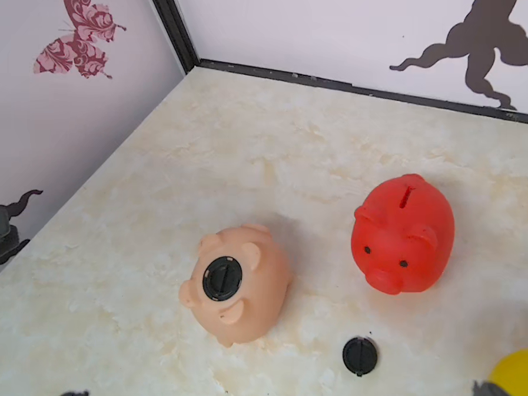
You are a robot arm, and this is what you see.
Depth of the glossy peach-pink plastic pig from the viewer? Answer: Looks like 0.403 meters.
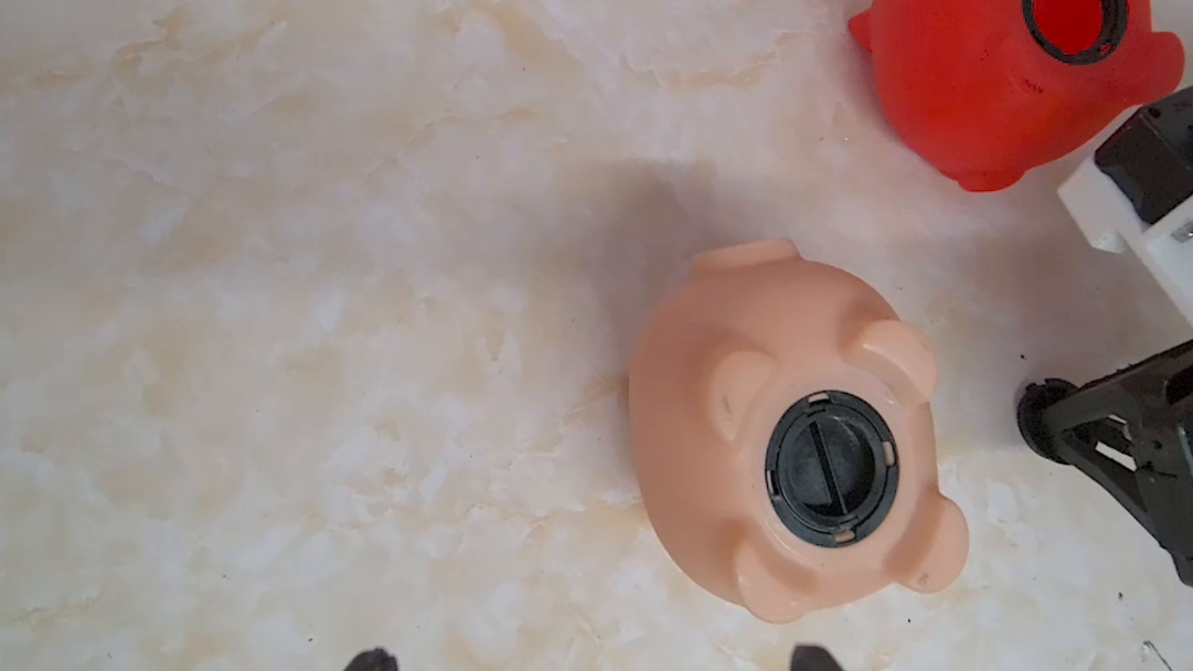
Depth of the red pig from the viewer? Answer: Looks like 0.280 meters.
